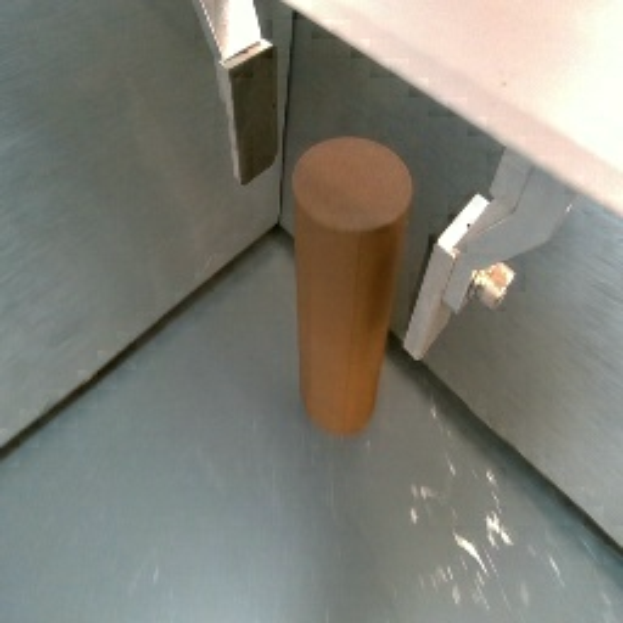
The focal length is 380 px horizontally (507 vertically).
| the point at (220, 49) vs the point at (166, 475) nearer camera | point at (220, 49) |
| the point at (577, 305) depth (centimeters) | 16.5 |
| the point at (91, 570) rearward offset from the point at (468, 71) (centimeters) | 9.3 |
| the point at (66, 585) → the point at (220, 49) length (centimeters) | 17.1 |
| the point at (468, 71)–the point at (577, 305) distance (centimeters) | 13.5 |
